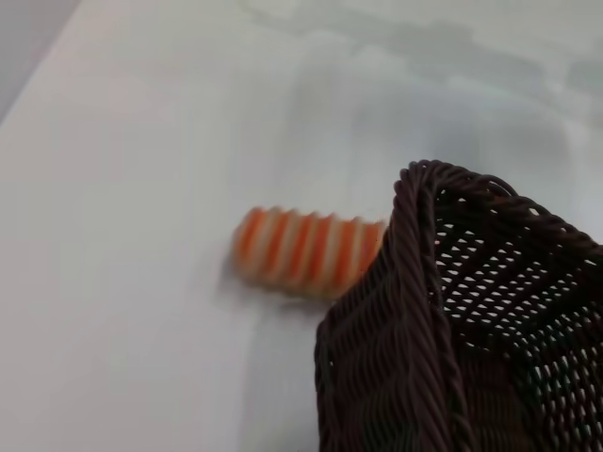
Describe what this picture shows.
A blurry, ridged object with orange and pale stripes lies on a white surface, partly hidden by a dark brown woven basket in the foreground.
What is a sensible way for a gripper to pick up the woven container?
Pinch it gently by one wall at the rim so the weave isn't crushed.
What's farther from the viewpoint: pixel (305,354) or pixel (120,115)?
From the camera's viewpoint, the farther of pixel (305,354) and pixel (120,115) is pixel (120,115).
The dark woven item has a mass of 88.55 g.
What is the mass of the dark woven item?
The dark woven item has a mass of 88.55 g.
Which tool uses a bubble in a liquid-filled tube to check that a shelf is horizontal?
A spirit level
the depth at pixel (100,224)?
The image puts pixel (100,224) at a depth of 0.480 m.
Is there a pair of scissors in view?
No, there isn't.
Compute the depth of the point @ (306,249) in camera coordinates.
The distance from the camera to the point @ (306,249) is 0.442 m.
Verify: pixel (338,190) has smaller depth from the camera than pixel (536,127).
yep
